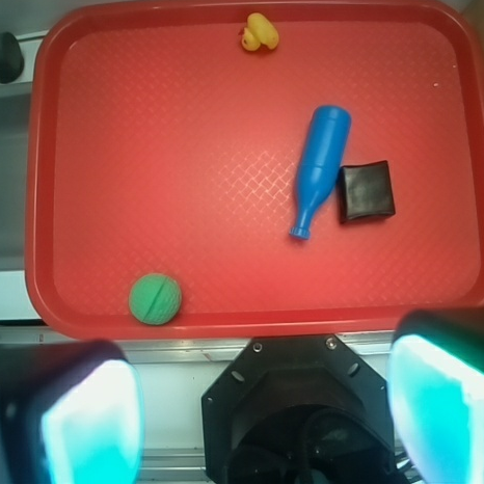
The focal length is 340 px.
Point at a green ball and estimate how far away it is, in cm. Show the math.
Position in the image: (155, 298)
Edge pixels: (129, 299), (181, 299)
Apparent size = 181 − 129 = 52 px
Actual size ≈ 3.8 cm
Depth = focal length × actual size / apparent size = 340 × 3.8 / 52 = 24.8 cm
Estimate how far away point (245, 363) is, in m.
0.27
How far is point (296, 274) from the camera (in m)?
0.29
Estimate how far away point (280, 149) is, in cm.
30.1
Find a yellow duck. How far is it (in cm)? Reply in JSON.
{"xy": [259, 32], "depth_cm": 29.6}
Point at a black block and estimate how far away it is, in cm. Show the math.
Position in the image: (367, 192)
Edge pixels: (339, 195), (392, 188)
Apparent size = √((392 − 339)² + (195 − 188)²) = 53 px
Actual size ≈ 4.4 cm
Depth = focal length × actual size / apparent size = 340 × 4.4 / 53 = 28.2 cm
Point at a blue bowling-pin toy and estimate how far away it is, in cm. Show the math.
Position in the image: (318, 166)
Edge pixels: (299, 237), (335, 106)
Apparent size = √((335 − 299)² + (237 − 106)²) = 136 px
Actual size ≈ 11.4 cm
Depth = focal length × actual size / apparent size = 340 × 11.4 / 136 = 28.5 cm
